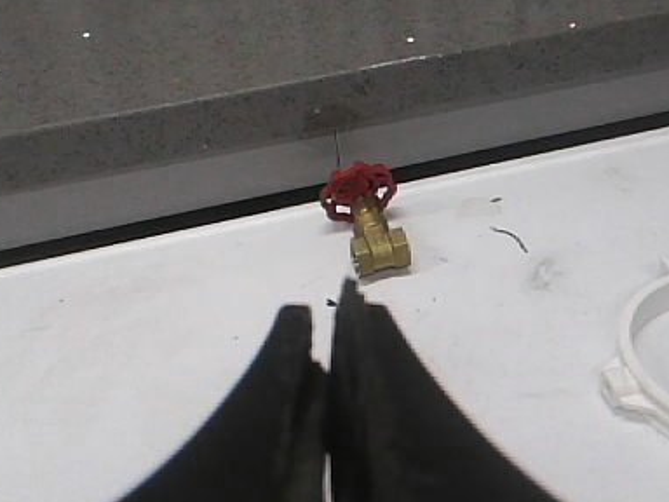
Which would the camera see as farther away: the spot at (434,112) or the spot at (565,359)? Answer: The spot at (434,112).
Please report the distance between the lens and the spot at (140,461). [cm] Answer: ~43.9 cm.
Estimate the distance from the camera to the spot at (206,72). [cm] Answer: ~58.0 cm.
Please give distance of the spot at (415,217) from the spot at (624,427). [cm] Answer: ~20.9 cm.
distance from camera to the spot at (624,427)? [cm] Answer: ~41.9 cm.
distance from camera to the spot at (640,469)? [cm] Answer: ~40.0 cm.
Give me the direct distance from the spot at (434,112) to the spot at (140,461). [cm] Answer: ~30.3 cm.
